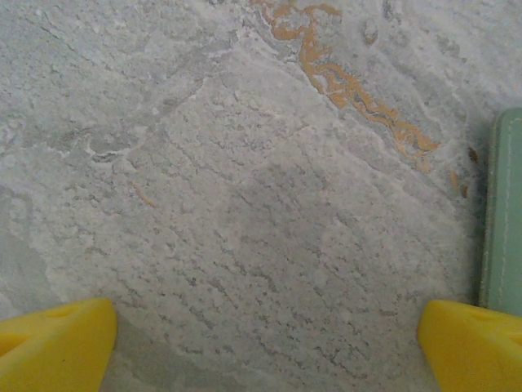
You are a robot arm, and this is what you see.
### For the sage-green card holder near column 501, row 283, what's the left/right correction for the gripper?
Right: 63 mm

